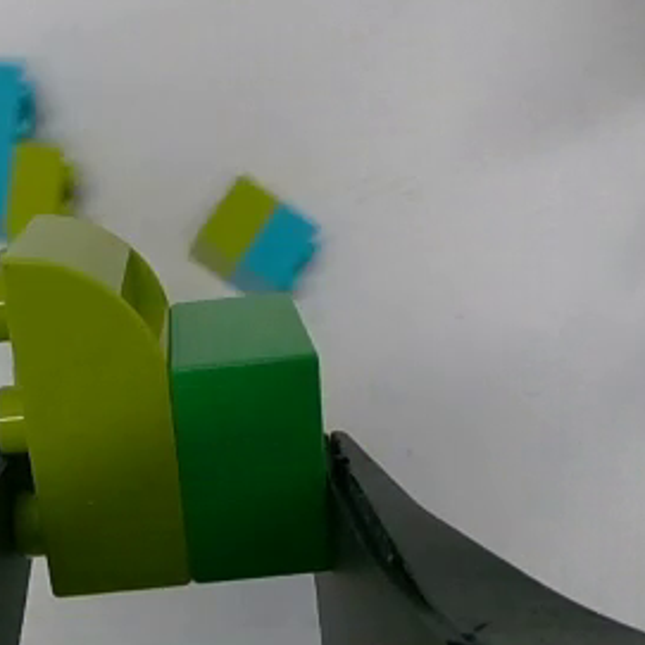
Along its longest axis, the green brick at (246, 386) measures 40 millimetres.
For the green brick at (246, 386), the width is 19 millimetres.
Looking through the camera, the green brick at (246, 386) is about 118 millimetres away.
